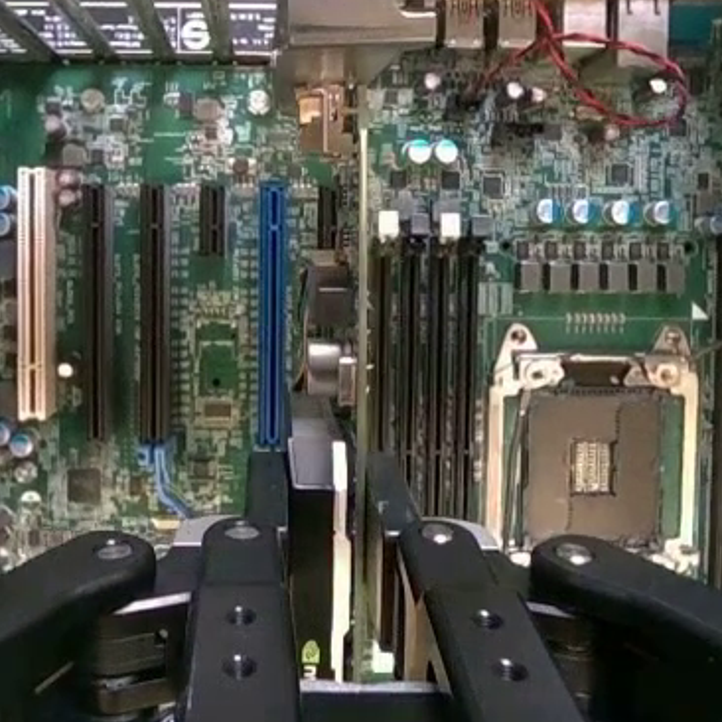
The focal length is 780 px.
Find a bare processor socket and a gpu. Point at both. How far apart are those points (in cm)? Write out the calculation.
Bare processor socket: pixel (592, 452), depth ~ 27.7 cm
Gpu: pixel (322, 557), depth ~ 13.2 cm
Offset across the image ~ 10.9 cm
Depth offset = 27.7 - 13.2 = 14.5 cm
Straight-line distance = sqrt(offset across the image**2 + depth offset**2) = sqrt(10.9**2 + 14.5**2) = 18.1 cm
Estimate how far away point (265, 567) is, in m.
0.101
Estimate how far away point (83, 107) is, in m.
0.274
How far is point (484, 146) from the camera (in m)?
0.275
